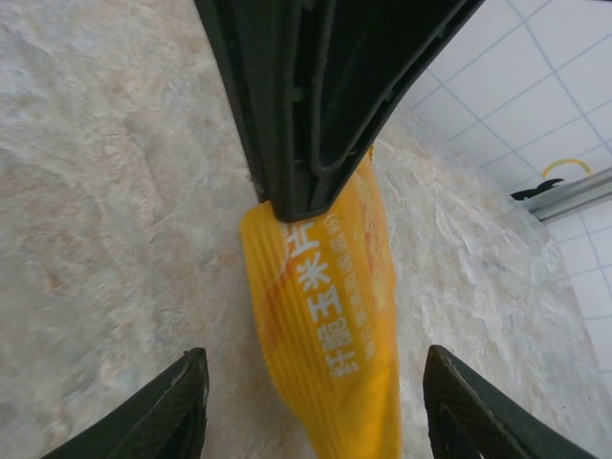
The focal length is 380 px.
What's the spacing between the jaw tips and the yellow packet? 2.3 cm.
